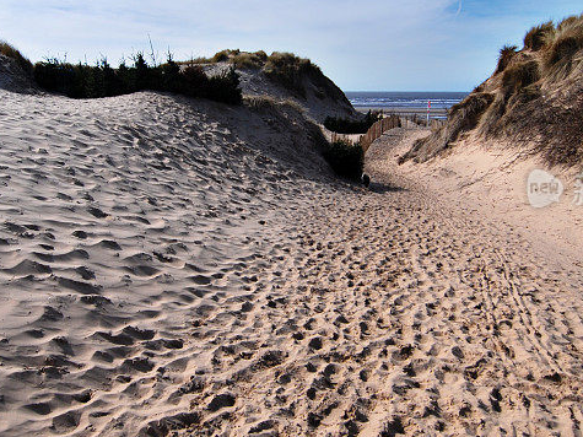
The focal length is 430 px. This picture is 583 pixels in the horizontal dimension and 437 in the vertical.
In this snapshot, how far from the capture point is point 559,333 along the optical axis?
14.2 ft

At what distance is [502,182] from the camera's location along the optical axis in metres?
11.7

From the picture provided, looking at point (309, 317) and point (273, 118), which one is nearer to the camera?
point (309, 317)

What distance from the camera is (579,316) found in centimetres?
472

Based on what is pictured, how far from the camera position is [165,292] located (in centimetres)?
442

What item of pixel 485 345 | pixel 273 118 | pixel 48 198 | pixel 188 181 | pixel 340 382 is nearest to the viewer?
pixel 340 382

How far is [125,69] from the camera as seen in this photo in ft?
49.3

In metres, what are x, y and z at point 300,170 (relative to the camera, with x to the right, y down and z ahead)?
(0.26, -1.40, 12.15)

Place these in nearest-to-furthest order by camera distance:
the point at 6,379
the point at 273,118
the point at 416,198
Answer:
the point at 6,379, the point at 416,198, the point at 273,118

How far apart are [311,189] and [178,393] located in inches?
322

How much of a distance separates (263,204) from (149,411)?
19.8 feet

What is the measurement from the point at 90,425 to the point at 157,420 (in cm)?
38

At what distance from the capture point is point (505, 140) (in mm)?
13063

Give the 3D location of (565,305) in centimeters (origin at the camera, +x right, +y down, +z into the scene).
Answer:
(321, 100, 501)

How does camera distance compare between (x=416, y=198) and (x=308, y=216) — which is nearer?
(x=308, y=216)

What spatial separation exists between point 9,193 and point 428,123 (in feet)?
83.5

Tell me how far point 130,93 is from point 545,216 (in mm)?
11605

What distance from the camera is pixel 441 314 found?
4607mm

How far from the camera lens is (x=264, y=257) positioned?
5.97 meters

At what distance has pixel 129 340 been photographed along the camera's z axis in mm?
3580

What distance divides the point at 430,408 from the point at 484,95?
15005 mm

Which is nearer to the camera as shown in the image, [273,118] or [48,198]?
[48,198]

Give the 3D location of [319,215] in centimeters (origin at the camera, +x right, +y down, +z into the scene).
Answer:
(59, -8, 877)
